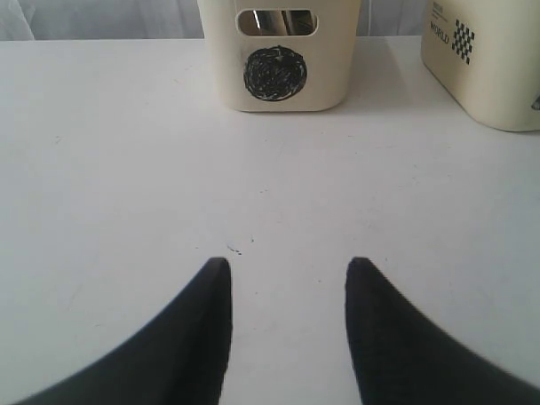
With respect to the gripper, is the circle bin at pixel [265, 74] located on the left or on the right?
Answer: Left.
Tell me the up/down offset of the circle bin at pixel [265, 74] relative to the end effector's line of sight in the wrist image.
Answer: Up: 0.7 cm.
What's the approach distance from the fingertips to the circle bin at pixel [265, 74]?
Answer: 36.5 cm.
